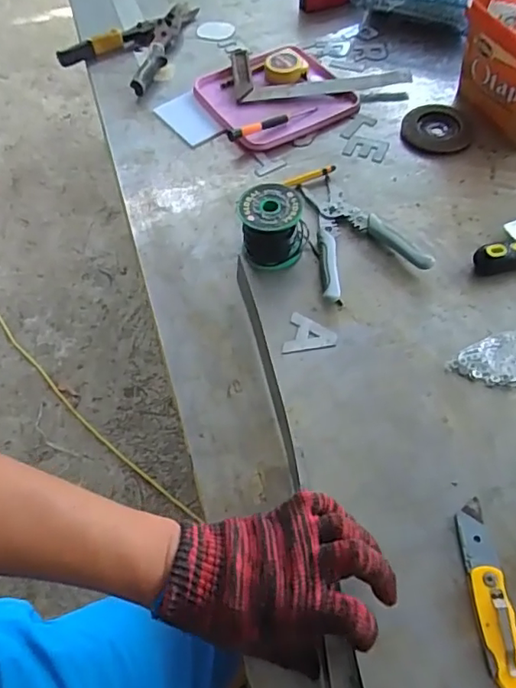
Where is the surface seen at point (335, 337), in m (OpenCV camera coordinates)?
(0.081, -0.007, 0.580)

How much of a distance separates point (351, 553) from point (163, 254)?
1.379ft

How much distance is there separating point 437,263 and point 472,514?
11.39 inches

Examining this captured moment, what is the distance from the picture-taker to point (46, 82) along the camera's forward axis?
84.87 inches

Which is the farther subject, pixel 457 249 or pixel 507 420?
pixel 457 249

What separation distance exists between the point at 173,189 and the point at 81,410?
2.753 ft

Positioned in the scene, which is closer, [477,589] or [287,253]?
[477,589]

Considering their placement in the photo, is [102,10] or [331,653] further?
[102,10]

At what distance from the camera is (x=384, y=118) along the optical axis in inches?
30.77

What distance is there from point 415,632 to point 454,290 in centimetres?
35.4

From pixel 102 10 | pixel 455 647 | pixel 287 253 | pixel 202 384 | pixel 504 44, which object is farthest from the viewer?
pixel 102 10

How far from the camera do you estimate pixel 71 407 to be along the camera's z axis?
4.646 feet

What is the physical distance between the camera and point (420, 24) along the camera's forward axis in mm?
897

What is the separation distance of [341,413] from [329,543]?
0.569ft

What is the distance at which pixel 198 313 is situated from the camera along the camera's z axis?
60.9cm

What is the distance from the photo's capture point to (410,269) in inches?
24.79

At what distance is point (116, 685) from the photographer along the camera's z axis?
442 millimetres

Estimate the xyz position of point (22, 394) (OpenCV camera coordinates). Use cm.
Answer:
(-61.3, 13.1, 146.5)

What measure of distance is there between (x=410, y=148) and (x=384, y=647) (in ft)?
1.97

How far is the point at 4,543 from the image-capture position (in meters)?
0.34

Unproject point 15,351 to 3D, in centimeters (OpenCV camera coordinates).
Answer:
(-65.9, 2.0, 153.1)

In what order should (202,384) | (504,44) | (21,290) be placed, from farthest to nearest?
(21,290)
(504,44)
(202,384)

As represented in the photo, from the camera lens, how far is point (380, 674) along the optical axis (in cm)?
40.9
